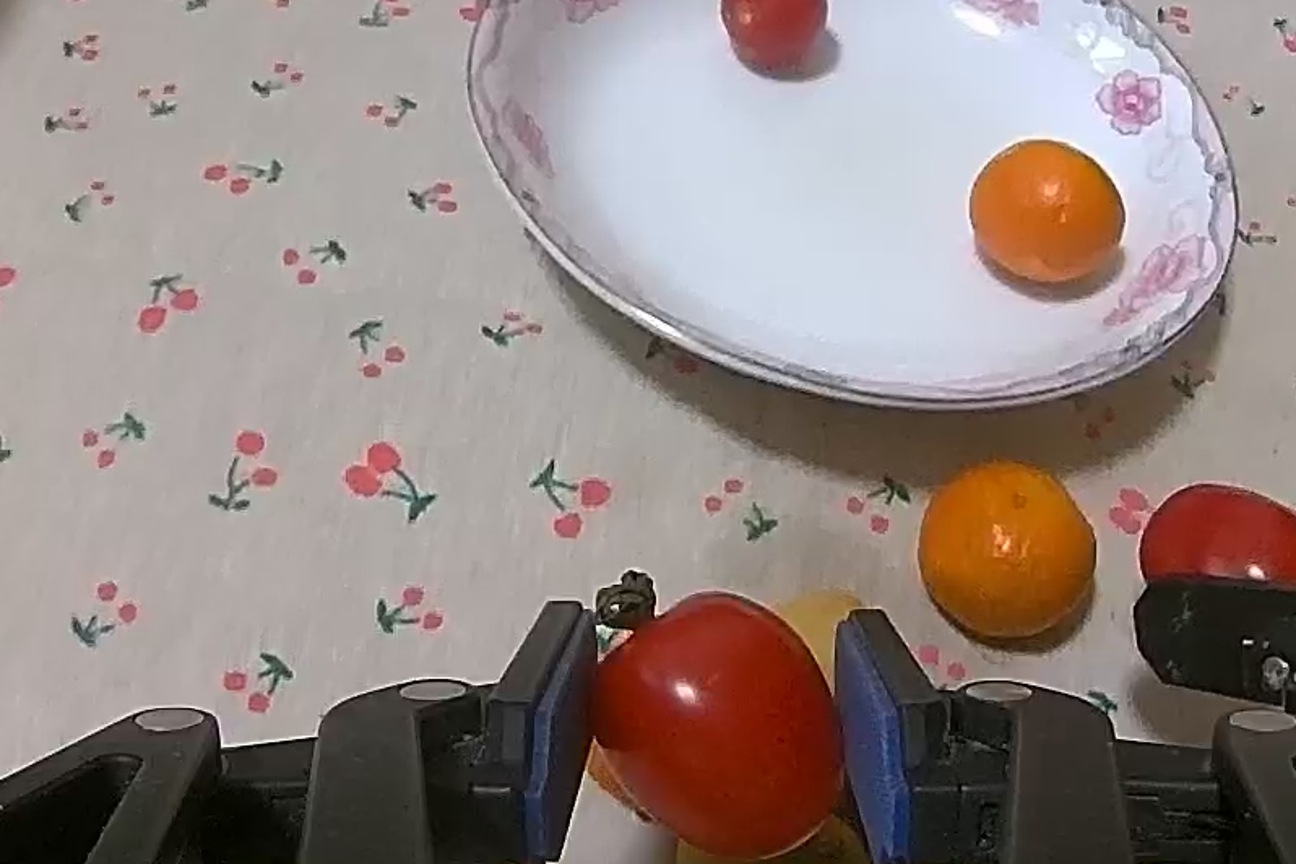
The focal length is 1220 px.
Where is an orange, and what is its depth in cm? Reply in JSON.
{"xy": [1043, 211], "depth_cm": 26.4}
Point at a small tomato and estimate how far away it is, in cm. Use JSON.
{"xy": [775, 10], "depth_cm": 30.3}
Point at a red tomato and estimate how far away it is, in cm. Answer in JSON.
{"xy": [721, 723], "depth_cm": 13.7}
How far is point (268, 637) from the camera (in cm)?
21.2
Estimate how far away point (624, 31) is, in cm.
30.9
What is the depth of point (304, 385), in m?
0.244
